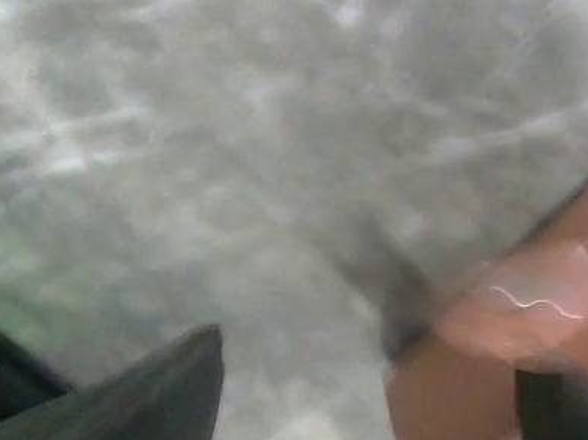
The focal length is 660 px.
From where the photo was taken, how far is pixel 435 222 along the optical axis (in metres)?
0.197

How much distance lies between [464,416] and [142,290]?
94 mm

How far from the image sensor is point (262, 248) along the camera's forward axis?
18.6 cm

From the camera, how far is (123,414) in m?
0.100

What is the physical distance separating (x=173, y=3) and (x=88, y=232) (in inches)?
2.36

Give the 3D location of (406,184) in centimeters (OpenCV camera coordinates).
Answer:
(3.3, -1.0, 18.8)

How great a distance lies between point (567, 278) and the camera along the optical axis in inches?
7.20

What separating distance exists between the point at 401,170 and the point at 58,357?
0.107 metres

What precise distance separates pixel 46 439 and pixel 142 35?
9.7 centimetres

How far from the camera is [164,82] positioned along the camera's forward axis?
0.162 metres

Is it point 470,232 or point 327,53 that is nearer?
point 327,53

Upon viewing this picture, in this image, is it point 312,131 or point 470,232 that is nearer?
point 312,131

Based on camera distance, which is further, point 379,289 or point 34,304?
point 379,289

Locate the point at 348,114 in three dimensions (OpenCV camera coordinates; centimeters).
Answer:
(1.5, -2.8, 17.5)

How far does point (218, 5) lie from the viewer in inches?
6.18

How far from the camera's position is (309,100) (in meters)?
0.171

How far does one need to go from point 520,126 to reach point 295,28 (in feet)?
0.240

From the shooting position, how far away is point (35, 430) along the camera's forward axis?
0.092 metres

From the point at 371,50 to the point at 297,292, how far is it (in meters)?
0.072

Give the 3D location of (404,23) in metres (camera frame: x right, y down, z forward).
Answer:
(0.029, -0.050, 0.168)

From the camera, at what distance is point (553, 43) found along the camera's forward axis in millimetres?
180
